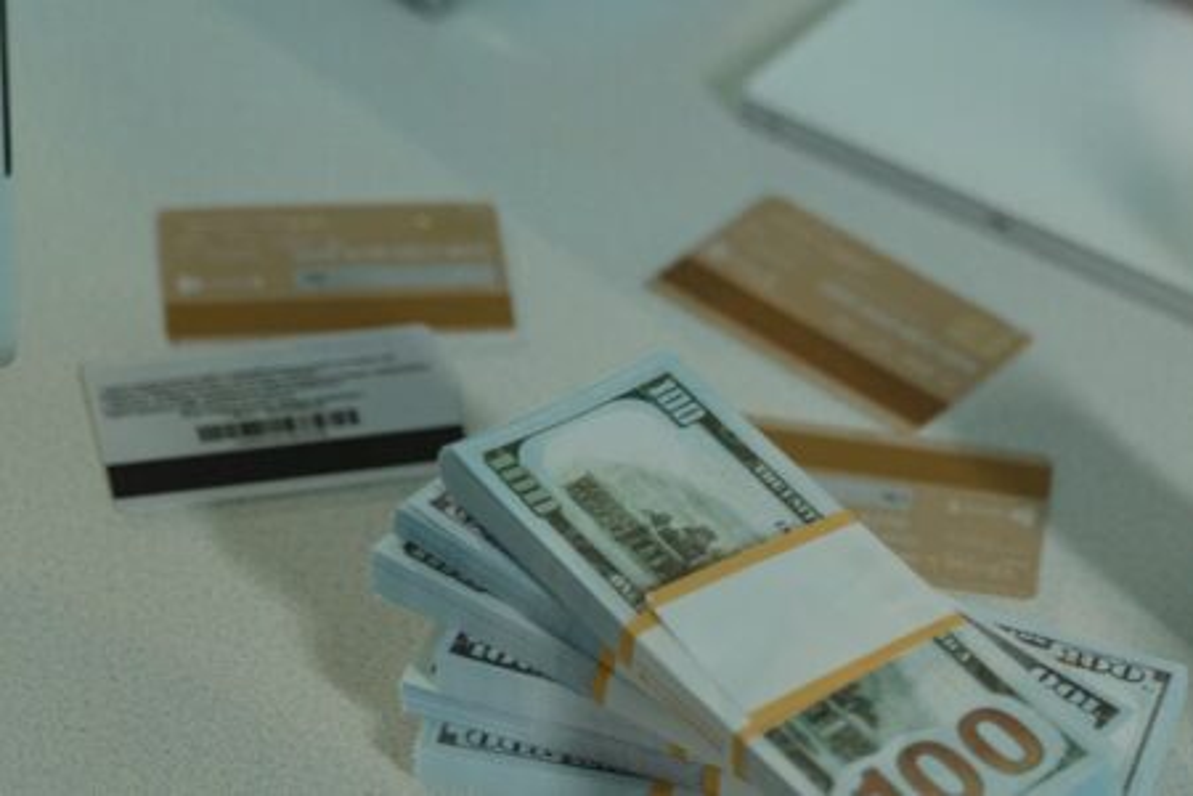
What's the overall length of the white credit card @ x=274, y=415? The longest visible dimension of the white credit card @ x=274, y=415 is 0.082 m.
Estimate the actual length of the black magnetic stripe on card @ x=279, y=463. Measured along its longest side, the black magnetic stripe on card @ x=279, y=463 is about 0.080 m.
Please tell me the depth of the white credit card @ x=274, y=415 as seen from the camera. The white credit card @ x=274, y=415 sits 0.906 m from the camera.
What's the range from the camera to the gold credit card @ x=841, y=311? Seen from the camera, the gold credit card @ x=841, y=311 lies at a depth of 0.956 m.
